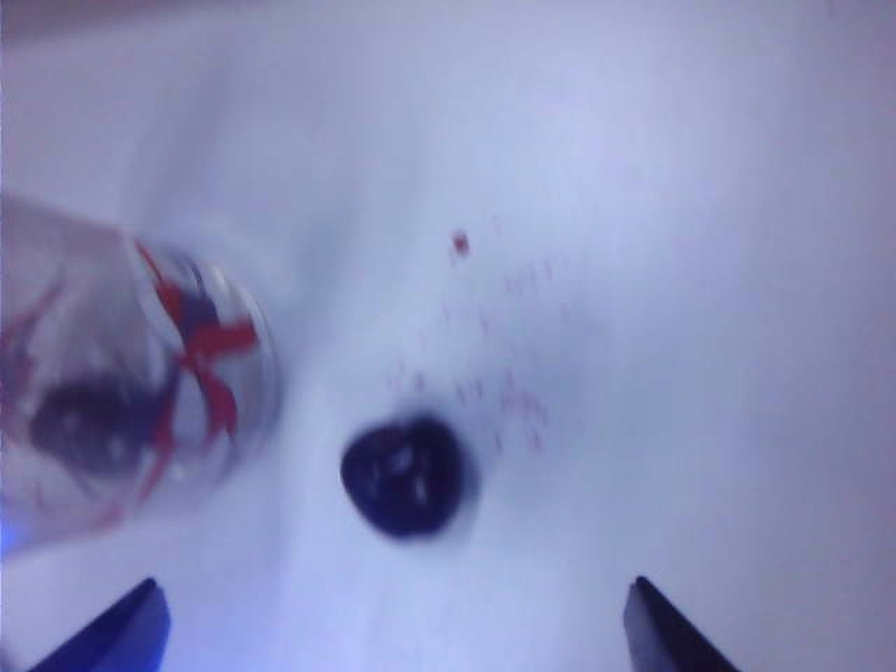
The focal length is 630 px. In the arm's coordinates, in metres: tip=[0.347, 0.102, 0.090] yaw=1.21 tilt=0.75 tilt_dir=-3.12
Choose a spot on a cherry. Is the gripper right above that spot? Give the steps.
Cherry: pixel (406, 475)
Spot straight below the gripper: (510, 519)
Gap right in the picture: about -0.018 m
Gap up in the picture: about 0.011 m
Picture right, in the arm's axes = (cos(yaw), sin(yaw)) = (cos(1.21), sin(1.21)) = (0.353, 0.936)
Picture up, in the arm's axes = (-sin(yaw), cos(yaw)) = (-0.936, 0.353)
Move = gap right * picture right + gap up * picture up = -0.018 * (0.353, 0.936) + 0.011 * (-0.936, 0.353) = (-0.017, -0.013) m
Target = tip + move = (0.347, 0.102) + (-0.017, -0.013) = (0.330, 0.089) m
Distance to move = sqrt((-0.017)^2 + (-0.013)^2) = 0.021 m
Lined up (within 0.02 m)? 0.021 >= 0.02, so no
